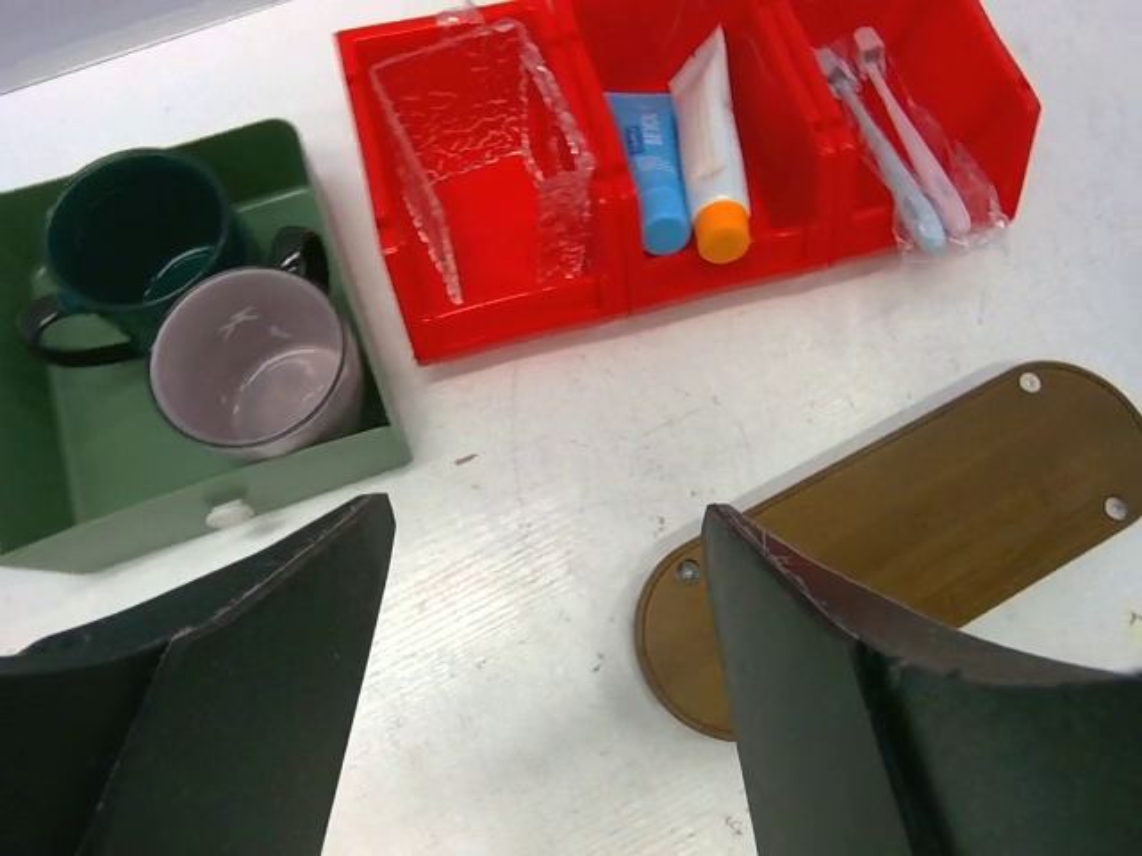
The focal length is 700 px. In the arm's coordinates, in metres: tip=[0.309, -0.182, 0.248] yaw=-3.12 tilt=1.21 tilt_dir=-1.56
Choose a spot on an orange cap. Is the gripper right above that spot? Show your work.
Orange cap: pixel (723, 222)
Spot straight below the gripper: (546, 607)
Gap right in the image ≈ 0.085 m
Gap up in the image ≈ 0.186 m
Image right, in the arm's axes = (cos(yaw), sin(yaw)) = (cos(-3.12), sin(-3.12)) = (-1.000, -0.022)
Image up, in the arm's axes = (-sin(yaw), cos(yaw)) = (0.022, -1.000)
Move = gap right × image right + gap up × image up = 0.085 × (-1.000, -0.022) + 0.186 × (0.022, -1.000) = (-0.081, -0.188) m
Target = tip + move = (0.309, -0.182) + (-0.081, -0.188) = (0.228, -0.370) m
Distance to move = √((-0.081)² + (-0.188)²) = 0.205 m
Lined up (within 0.02 m)? 0.205 ≥ 0.02, so no
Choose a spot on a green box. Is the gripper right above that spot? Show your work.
Green box: pixel (104, 489)
Spot straight below the gripper: (546, 607)
Gap right in the image ≈ -0.241 m
Gap up in the image ≈ 0.056 m
Image right, in the arm's axes = (cos(yaw), sin(yaw)) = (cos(-3.12), sin(-3.12)) = (-1.000, -0.022)
Image up, in the arm's axes = (-sin(yaw), cos(yaw)) = (0.022, -1.000)
Move = gap right × image right + gap up × image up = -0.241 × (-1.000, -0.022) + 0.056 × (0.022, -1.000) = (0.242, -0.051) m
Target = tip + move = (0.309, -0.182) + (0.242, -0.051) = (0.551, -0.233) m
Distance to move = √(0.242² + (-0.051)²) = 0.247 m
Lined up (within 0.02 m)? 0.247 ≥ 0.02, so no
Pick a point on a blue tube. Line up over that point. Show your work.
Blue tube: pixel (645, 116)
Spot straight below the gripper: (546, 607)
Gap right in the image ≈ 0.052 m
Gap up in the image ≈ 0.288 m
Image right, in the arm's axes = (cos(yaw), sin(yaw)) = (cos(-3.12), sin(-3.12)) = (-1.000, -0.022)
Image up, in the arm's axes = (-sin(yaw), cos(yaw)) = (0.022, -1.000)
Move = gap right × image right + gap up × image up = 0.052 × (-1.000, -0.022) + 0.288 × (0.022, -1.000) = (-0.046, -0.289) m
Target = tip + move = (0.309, -0.182) + (-0.046, -0.289) = (0.263, -0.471) m
Distance to move = √((-0.046)² + (-0.289)²) = 0.293 m
Lined up to begin with (within 0.02 m)? 0.293 ≥ 0.02, so no
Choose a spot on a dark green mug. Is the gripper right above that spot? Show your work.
Dark green mug: pixel (145, 223)
Spot straight below the gripper: (546, 607)
Gap right in the image ≈ -0.216 m
Gap up in the image ≈ 0.187 m
Image right, in the arm's axes = (cos(yaw), sin(yaw)) = (cos(-3.12), sin(-3.12)) = (-1.000, -0.022)
Image up, in the arm's axes = (-sin(yaw), cos(yaw)) = (0.022, -1.000)
Move = gap right × image right + gap up × image up = -0.216 × (-1.000, -0.022) + 0.187 × (0.022, -1.000) = (0.220, -0.182) m
Target = tip + move = (0.309, -0.182) + (0.220, -0.182) = (0.529, -0.364) m
Distance to move = √(0.220² + (-0.182)²) = 0.286 m
Lined up (within 0.02 m)? 0.286 ≥ 0.02, so no
